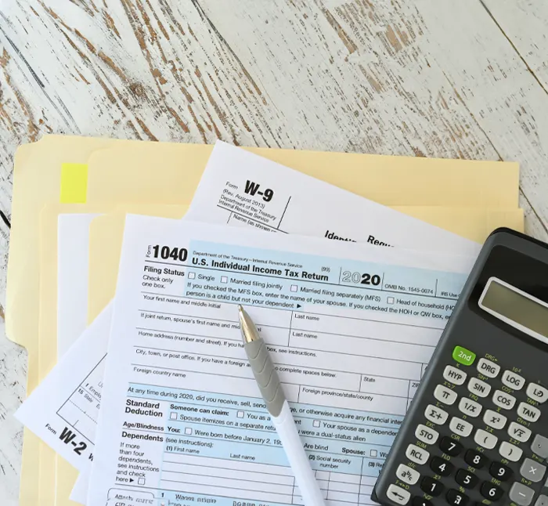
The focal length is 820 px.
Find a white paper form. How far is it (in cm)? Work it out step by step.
Pixel: (304, 207)
Endpoints: (201, 181), (478, 249)
Apparent size = √((478 - 201)² + (249 - 181)²) = 285 px
Physical size ≈ 13.3 cm
Depth = focal length · physical size / apparent size = 820 · 13.3 / 285 = 38.3 cm
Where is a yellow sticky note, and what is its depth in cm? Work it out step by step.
Pixel: (73, 183)
Endpoints: (73, 203), (75, 164)
Apparent size = √((75 - 73)² + (203 - 164)²) = 39 px
Physical size ≈ 1.9 cm
Depth = focal length · physical size / apparent size = 820 · 1.9 / 39 = 39.9 cm
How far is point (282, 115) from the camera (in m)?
0.387
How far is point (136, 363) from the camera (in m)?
0.376
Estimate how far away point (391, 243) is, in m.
0.378
